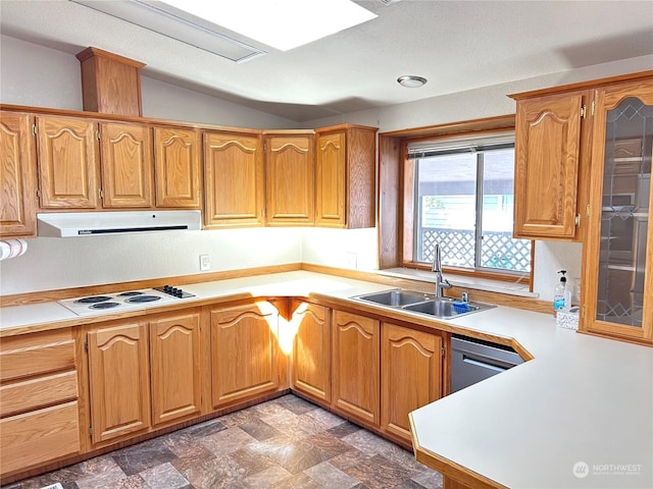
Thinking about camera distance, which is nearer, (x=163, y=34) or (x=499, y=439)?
(x=499, y=439)

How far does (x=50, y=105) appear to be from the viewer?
9.70 feet

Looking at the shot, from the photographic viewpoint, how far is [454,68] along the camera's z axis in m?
2.69

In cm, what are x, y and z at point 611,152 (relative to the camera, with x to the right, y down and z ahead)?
(131, -42, 212)

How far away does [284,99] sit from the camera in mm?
3648

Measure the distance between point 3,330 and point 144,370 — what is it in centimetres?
81

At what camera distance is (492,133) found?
3098 millimetres

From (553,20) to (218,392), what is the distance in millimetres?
2939

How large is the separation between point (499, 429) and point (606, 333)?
118 cm

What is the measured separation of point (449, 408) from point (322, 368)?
1.90m

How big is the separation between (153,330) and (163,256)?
0.78 metres

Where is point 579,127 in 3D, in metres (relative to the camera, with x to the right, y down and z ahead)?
(1.20, -0.56, 2.21)

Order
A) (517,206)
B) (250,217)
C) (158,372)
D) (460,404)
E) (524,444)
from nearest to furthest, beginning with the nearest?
(524,444)
(460,404)
(517,206)
(158,372)
(250,217)

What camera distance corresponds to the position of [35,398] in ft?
8.23

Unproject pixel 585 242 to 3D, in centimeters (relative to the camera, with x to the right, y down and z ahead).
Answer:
(124, -1, 222)

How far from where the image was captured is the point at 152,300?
3018 mm

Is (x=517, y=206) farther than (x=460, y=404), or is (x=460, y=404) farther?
(x=517, y=206)

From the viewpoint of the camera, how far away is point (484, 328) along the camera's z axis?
7.80ft

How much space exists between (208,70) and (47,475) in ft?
8.74

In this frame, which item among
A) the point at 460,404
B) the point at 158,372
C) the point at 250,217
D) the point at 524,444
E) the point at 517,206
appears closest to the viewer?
the point at 524,444

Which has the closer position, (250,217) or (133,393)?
(133,393)

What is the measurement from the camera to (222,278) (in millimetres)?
3869

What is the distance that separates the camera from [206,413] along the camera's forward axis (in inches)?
126
